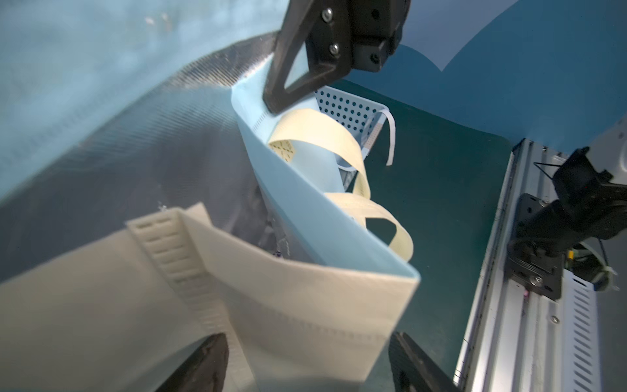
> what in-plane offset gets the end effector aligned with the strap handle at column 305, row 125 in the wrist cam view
Left 0.1 inches, up 2.7 inches
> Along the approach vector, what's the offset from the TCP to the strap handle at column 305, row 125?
About 3.9 inches
